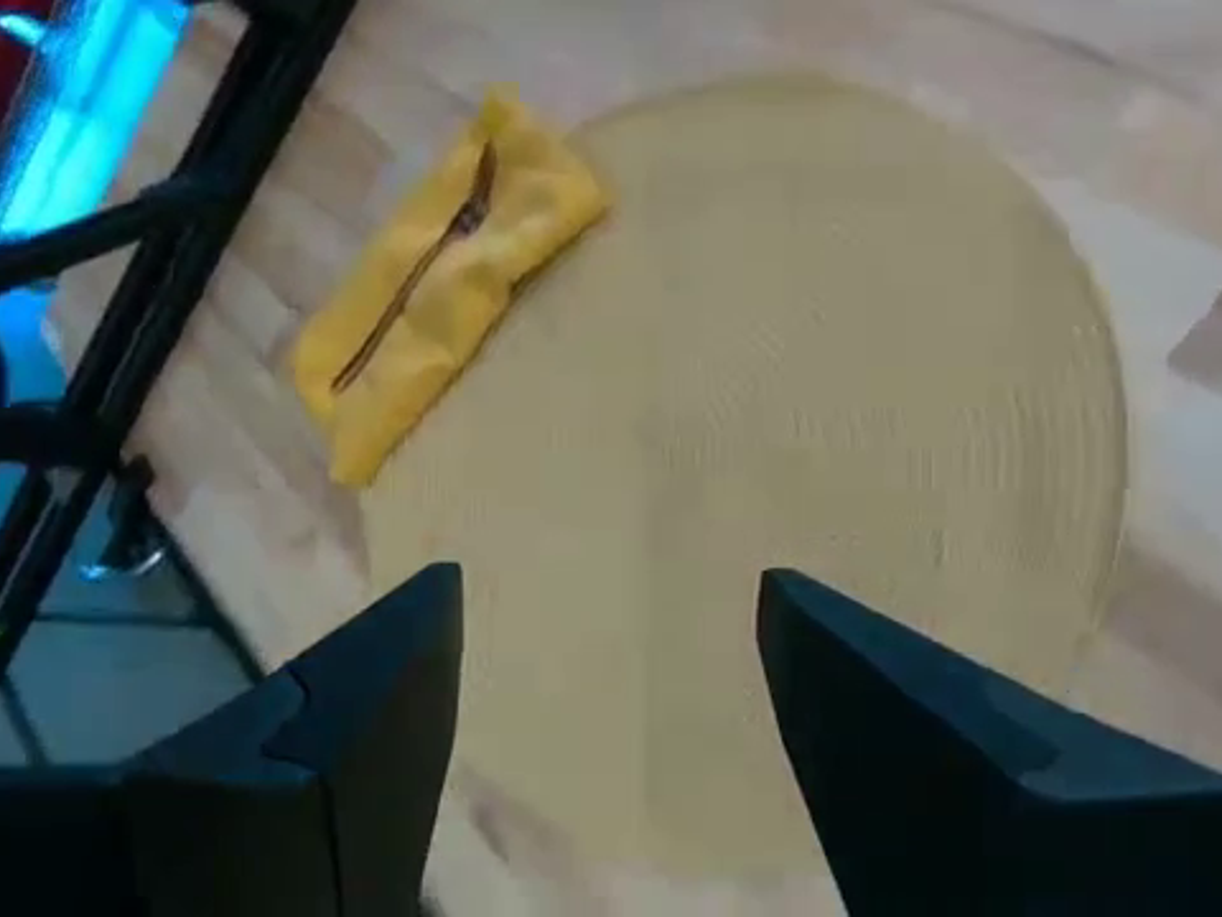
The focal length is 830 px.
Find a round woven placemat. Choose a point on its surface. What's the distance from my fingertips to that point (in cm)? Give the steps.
Where the fingertips would meet: at (619, 602), depth ≈ 10.9 cm
Round woven placemat: at (790, 383), depth ≈ 36.3 cm
Forward = object depth − fingertip depth = 36.3 − 10.9 = 25.4 cm
Right of the fingertips ≈ 10.0 cm
Down from the fingertips ≈ -5.3 cm
Total distance = √(forward² + right² + down²) = √(25.4² + 10.0² + (-5.3)²) = 27.8 cm
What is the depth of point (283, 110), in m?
0.572
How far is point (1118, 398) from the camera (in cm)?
29.7
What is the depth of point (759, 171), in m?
0.384
